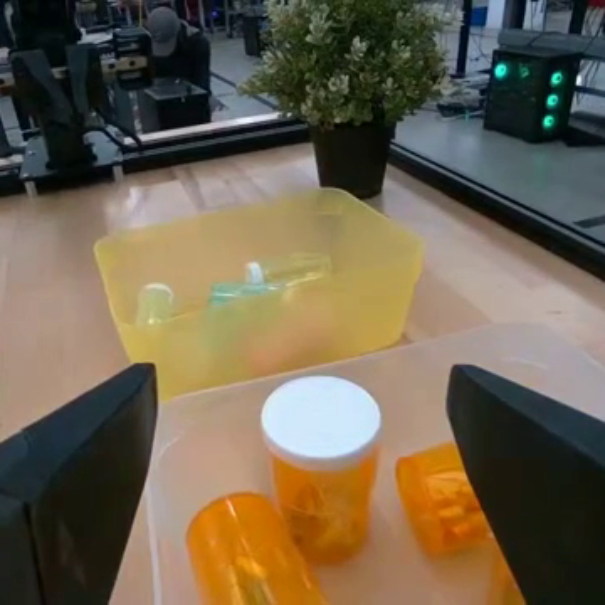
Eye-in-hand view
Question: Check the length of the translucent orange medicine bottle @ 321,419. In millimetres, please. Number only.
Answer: 77

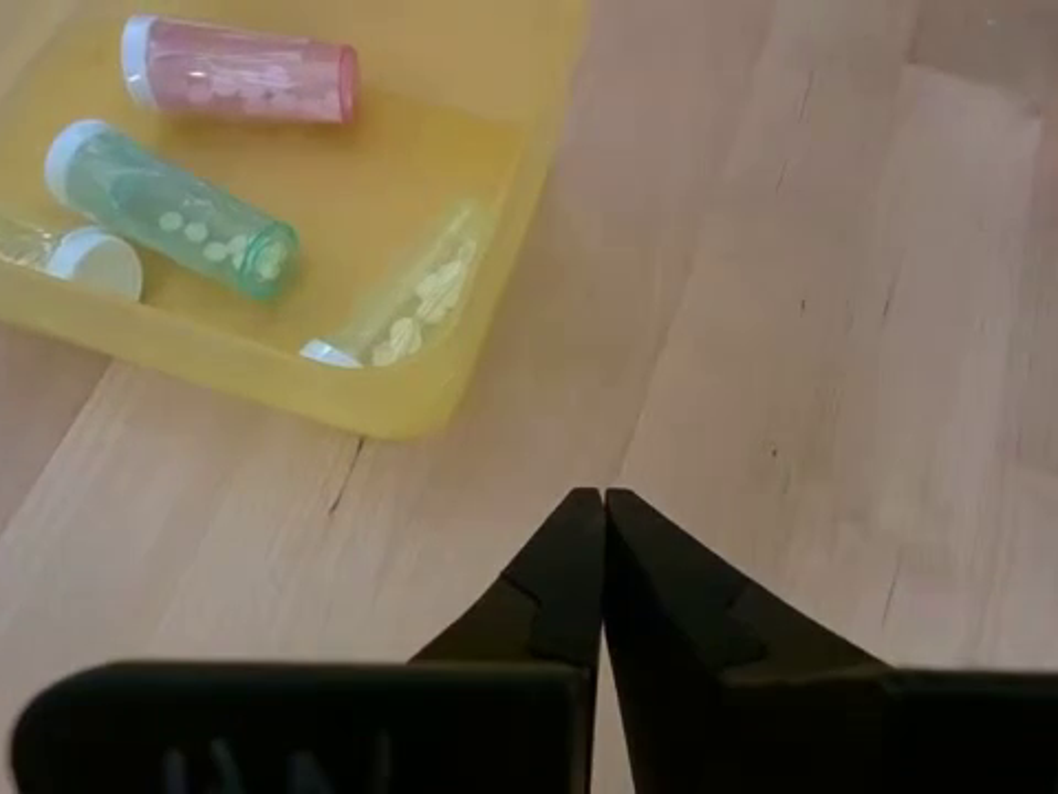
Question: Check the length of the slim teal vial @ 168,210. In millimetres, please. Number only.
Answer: 70

